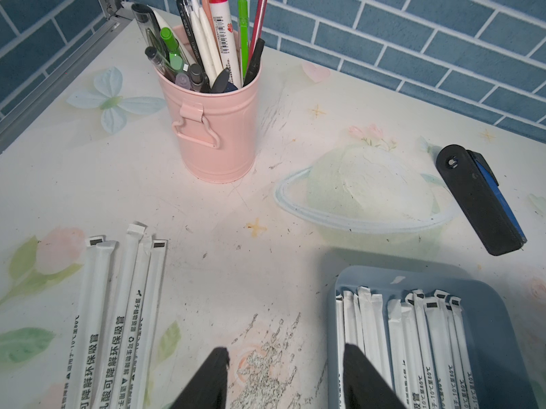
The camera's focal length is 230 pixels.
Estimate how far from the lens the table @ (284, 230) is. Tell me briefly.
The depth of the table @ (284, 230) is 27.2 centimeters.
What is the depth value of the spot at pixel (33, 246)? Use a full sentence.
The distance between the lens and the spot at pixel (33, 246) is 23.0 centimeters.
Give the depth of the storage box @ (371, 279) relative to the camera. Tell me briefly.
The storage box @ (371, 279) sits 23.8 centimeters from the camera.
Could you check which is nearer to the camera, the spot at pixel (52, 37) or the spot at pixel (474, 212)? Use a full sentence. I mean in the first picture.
Between the spot at pixel (52, 37) and the spot at pixel (474, 212), the one closer to the camera is the spot at pixel (474, 212).
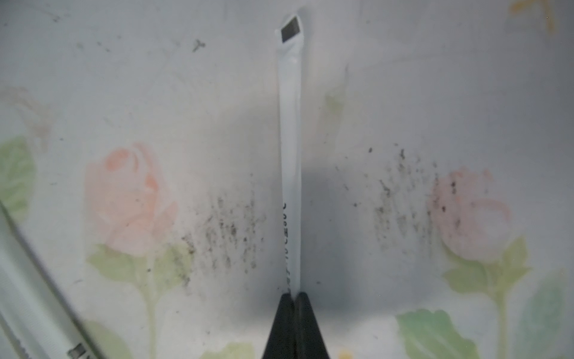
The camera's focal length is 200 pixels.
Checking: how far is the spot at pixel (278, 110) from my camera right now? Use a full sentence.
Along the camera's viewing axis, the spot at pixel (278, 110) is 9.1 centimeters out.
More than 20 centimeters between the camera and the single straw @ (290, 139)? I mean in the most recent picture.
no
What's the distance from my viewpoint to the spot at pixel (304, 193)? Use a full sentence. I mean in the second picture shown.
The range from the camera to the spot at pixel (304, 193) is 9.4 centimeters.
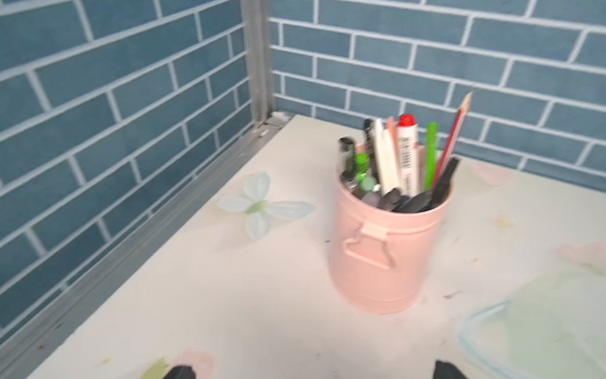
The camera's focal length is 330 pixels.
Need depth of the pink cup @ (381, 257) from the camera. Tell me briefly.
The pink cup @ (381, 257) is at a depth of 26.1 centimeters.
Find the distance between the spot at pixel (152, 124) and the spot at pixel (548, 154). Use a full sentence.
Taking depth into account, the spot at pixel (152, 124) and the spot at pixel (548, 154) are 53.6 centimeters apart.
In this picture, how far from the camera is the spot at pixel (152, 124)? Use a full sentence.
The scene depth at the spot at pixel (152, 124) is 41.9 centimeters.
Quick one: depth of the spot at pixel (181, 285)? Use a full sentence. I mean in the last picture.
The spot at pixel (181, 285) is at a depth of 32.8 centimeters.
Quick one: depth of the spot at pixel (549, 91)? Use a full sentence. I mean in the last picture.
The distance from the camera to the spot at pixel (549, 91) is 42.3 centimeters.
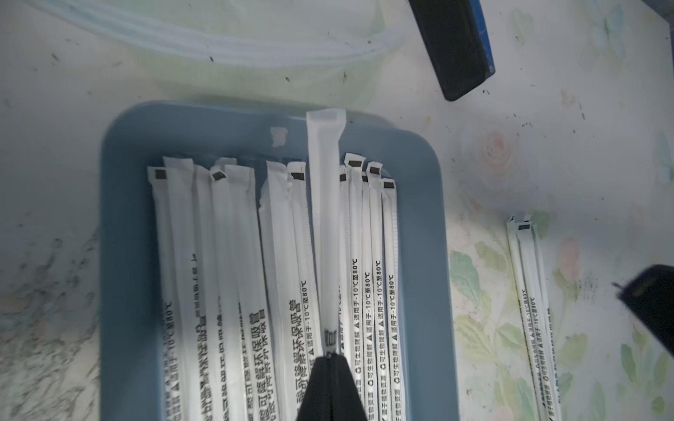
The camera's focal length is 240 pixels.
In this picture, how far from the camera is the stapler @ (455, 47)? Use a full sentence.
Seen from the camera, the stapler @ (455, 47) lies at a depth of 19.9 centimeters.
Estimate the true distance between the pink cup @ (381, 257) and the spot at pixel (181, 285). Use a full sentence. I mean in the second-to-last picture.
Going straight from the pink cup @ (381, 257) to the spot at pixel (181, 285) covers 19.3 centimeters.
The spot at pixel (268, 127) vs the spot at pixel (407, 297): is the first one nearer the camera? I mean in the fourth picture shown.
yes
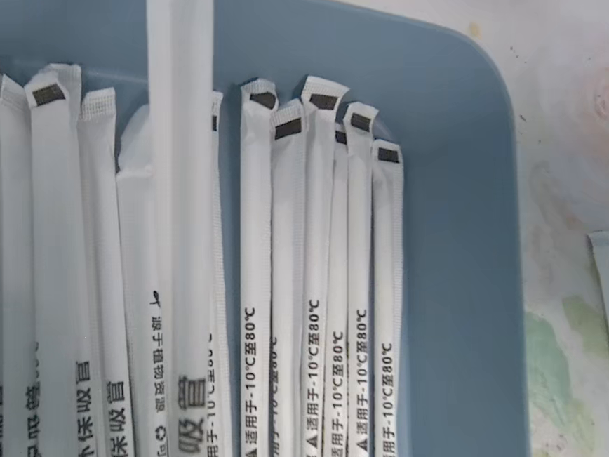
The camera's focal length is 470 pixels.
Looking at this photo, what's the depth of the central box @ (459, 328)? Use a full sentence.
In this image, the depth of the central box @ (459, 328) is roughly 17.5 centimeters.
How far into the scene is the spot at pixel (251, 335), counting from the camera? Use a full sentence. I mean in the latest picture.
Along the camera's viewing axis, the spot at pixel (251, 335) is 14.7 centimeters out.
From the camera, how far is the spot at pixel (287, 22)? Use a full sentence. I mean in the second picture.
The z-distance from the camera to the spot at pixel (287, 22) is 8.7 centimeters.
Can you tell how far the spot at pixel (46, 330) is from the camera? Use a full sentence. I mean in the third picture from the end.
The scene depth at the spot at pixel (46, 330) is 29.7 centimeters.
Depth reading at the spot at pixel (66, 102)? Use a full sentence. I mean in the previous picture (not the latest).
Looking through the camera, the spot at pixel (66, 102) is about 12.9 centimeters away.
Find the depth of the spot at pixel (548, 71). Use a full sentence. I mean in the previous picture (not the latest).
From where the picture was taken, the spot at pixel (548, 71) is about 28.1 centimeters away.
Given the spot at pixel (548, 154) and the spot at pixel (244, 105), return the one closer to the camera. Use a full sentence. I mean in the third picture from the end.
Comparing how far the spot at pixel (548, 154) and the spot at pixel (244, 105) are from the camera, the nearer is the spot at pixel (548, 154).
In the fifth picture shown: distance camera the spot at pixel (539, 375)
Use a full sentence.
The spot at pixel (539, 375) is at a depth of 22.9 centimeters.
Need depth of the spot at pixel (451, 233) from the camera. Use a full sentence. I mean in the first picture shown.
From where the picture was taken, the spot at pixel (451, 233) is about 30.5 centimeters away.
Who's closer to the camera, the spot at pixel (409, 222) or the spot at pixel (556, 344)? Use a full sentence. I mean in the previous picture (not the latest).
In the comparison between the spot at pixel (409, 222) and the spot at pixel (556, 344), the closer to the camera is the spot at pixel (409, 222).
